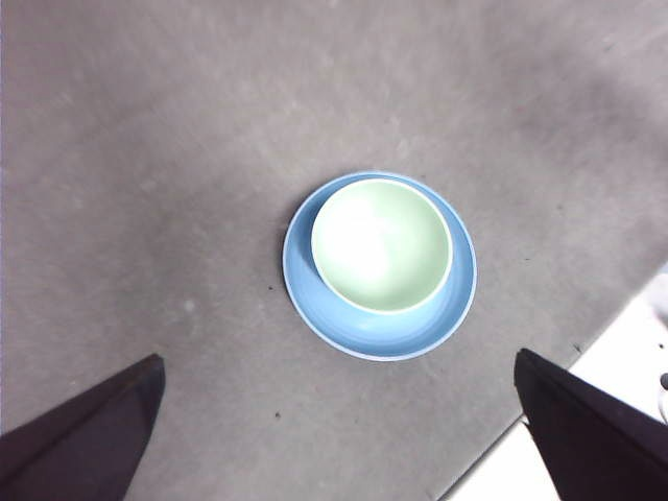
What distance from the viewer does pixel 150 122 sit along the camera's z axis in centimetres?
52.5

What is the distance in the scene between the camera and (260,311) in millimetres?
473

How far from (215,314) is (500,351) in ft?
0.96

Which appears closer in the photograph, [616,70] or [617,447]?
[617,447]

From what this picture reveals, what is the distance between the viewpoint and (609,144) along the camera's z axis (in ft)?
1.94

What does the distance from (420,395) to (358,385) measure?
0.06 m

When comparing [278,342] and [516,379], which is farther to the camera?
[278,342]

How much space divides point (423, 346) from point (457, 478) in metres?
0.13

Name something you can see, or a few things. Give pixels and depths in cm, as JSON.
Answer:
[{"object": "plate", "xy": [407, 334], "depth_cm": 47.4}, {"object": "bowl", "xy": [383, 245], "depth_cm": 50.1}]

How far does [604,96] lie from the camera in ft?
2.01

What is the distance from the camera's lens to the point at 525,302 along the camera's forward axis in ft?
1.68

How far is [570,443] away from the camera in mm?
96

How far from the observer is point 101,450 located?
9.6cm

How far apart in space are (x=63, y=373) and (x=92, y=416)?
40.7 centimetres

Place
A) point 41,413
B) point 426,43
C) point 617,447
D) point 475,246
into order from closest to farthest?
1. point 617,447
2. point 41,413
3. point 475,246
4. point 426,43

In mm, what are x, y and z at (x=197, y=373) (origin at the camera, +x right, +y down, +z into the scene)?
(-136, 115, 448)

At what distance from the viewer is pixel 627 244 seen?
55.0 cm

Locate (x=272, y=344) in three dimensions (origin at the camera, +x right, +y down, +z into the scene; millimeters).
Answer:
(-68, 92, 464)
